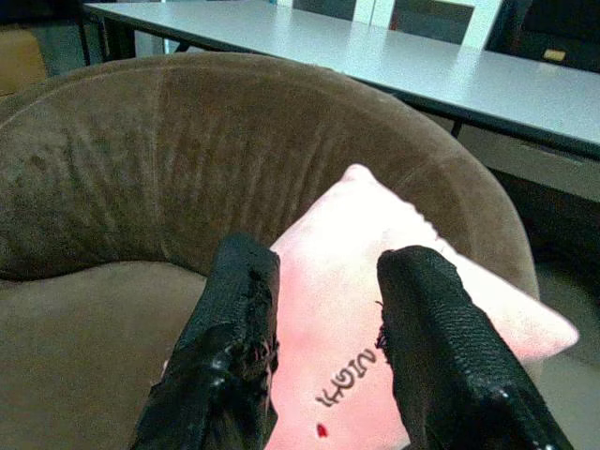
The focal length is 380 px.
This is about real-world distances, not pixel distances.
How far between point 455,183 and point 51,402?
550mm

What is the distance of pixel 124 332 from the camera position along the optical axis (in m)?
0.558

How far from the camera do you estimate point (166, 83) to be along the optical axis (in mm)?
616

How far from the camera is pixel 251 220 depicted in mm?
592

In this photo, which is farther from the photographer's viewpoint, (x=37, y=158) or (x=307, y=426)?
(x=37, y=158)

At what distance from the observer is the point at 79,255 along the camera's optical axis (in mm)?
653

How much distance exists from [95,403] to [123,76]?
483mm

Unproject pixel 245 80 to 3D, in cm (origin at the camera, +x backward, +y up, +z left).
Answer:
(-59.8, 22.2, 8.7)

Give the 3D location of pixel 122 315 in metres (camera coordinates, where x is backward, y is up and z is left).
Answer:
(-0.584, -0.143, 0.273)

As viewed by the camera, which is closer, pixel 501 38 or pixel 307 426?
pixel 307 426

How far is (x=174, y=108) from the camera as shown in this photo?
61.1cm

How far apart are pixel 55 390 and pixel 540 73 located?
1089 millimetres

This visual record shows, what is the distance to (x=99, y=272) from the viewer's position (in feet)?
2.182

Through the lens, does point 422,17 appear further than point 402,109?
Yes

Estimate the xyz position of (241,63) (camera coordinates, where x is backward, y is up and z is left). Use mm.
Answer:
(-618, 257, 97)

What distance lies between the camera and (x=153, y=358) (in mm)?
530

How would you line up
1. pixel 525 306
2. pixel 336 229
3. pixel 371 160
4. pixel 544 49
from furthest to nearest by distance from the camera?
pixel 544 49 → pixel 371 160 → pixel 336 229 → pixel 525 306

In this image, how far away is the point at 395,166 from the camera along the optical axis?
0.488 m

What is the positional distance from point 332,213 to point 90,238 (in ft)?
1.520

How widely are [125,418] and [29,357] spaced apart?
0.164 meters

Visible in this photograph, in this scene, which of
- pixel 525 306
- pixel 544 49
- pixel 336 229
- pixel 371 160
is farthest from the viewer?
pixel 544 49

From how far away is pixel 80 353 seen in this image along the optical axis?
51.8cm

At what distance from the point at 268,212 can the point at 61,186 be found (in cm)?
32.9
